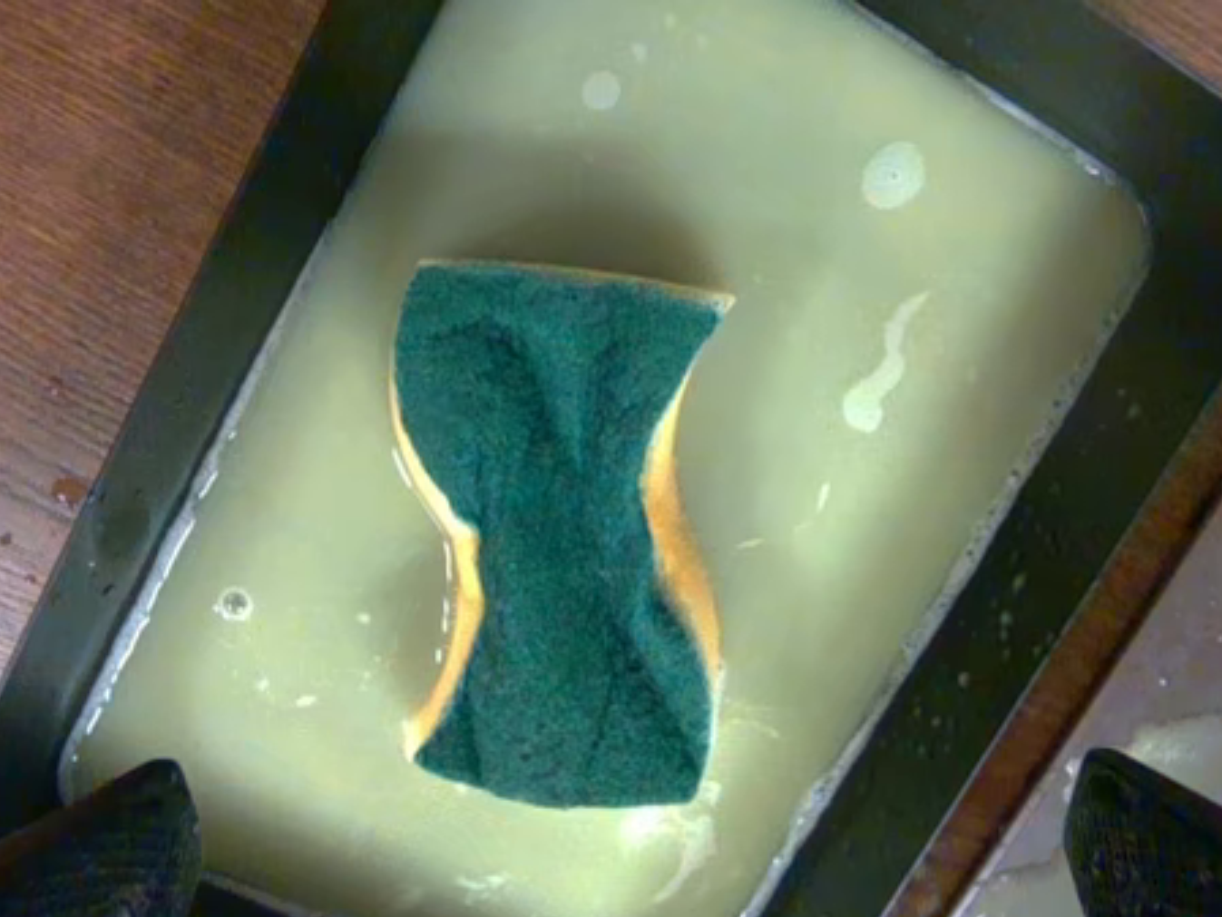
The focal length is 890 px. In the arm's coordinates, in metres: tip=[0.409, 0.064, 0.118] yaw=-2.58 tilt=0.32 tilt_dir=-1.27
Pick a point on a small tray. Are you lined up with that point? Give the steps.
Small tray: at (1196, 202)
Spot straight below the gripper: (597, 590)
Gap right in the picture: about 0.135 m
Gap up in the picture: about 0.084 m
Picture right, in the arm's axes = (cos(yaw), sin(yaw)) = (cos(-2.58), sin(-2.58)) = (-0.846, -0.533)
Picture up, in the arm's axes = (-sin(yaw), cos(yaw)) = (0.533, -0.846)
Move = gap right * picture right + gap up * picture up = 0.135 * (-0.846, -0.533) + 0.084 * (0.533, -0.846) = (-0.069, -0.143) m
Goal = tip + move = (0.409, 0.064) + (-0.069, -0.143) = (0.340, -0.079) m
Distance to move = sqrt((-0.069)^2 + (-0.143)^2) = 0.159 m
Lined up (within 0.02 m)? 0.159 >= 0.02, so no
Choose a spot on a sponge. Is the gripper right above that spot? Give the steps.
Sponge: at (562, 531)
Spot straight below the gripper: (597, 590)
Gap right in the picture: about -0.007 m
Gap up in the picture: about 0.013 m
Picture right, in the arm's axes = (cos(yaw), sin(yaw)) = (cos(-2.58), sin(-2.58)) = (-0.846, -0.533)
Picture up, in the arm's axes = (-sin(yaw), cos(yaw)) = (0.533, -0.846)
Move = gap right * picture right + gap up * picture up = -0.007 * (-0.846, -0.533) + 0.013 * (0.533, -0.846) = (0.013, -0.007) m
Goal = tip + move = (0.409, 0.064) + (0.013, -0.007) = (0.422, 0.057) m
Distance to move = sqrt(0.013^2 + (-0.007)^2) = 0.015 m
Lined up (within 0.02 m)? 0.015 < 0.02, so yes
